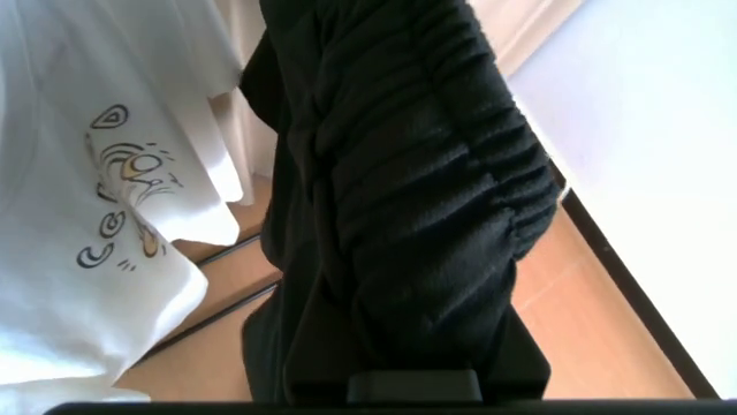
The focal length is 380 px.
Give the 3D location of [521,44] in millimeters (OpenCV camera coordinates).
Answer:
(523, -559, 1294)

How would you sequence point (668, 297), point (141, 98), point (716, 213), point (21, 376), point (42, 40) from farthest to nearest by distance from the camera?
point (668, 297) → point (716, 213) → point (141, 98) → point (21, 376) → point (42, 40)

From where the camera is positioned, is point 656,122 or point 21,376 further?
point 656,122

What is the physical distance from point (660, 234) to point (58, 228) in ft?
5.150

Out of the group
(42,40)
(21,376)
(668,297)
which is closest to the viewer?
(42,40)

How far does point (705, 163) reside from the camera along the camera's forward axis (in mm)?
1081

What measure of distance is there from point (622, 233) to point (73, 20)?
1617 mm

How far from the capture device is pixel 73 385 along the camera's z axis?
354mm

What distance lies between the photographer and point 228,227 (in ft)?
2.550

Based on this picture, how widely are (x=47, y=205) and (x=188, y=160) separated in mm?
227

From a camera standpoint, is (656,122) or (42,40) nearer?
(42,40)

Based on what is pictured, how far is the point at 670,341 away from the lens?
4.515 ft

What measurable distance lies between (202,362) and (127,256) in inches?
30.74

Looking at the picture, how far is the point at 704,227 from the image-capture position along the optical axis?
1149 mm

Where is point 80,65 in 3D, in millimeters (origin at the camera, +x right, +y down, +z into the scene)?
(-214, -104, 275)

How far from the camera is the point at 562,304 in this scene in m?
1.402

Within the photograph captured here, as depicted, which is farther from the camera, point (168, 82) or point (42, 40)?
point (168, 82)

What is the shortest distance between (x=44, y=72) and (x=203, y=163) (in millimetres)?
311

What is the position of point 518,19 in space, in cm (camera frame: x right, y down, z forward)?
(43.4, -54.5, 109.0)

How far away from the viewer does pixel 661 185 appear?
47.32 inches

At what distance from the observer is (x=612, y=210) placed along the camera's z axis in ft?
4.521

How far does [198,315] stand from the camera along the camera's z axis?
107.4 cm

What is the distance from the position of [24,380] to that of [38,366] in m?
0.014
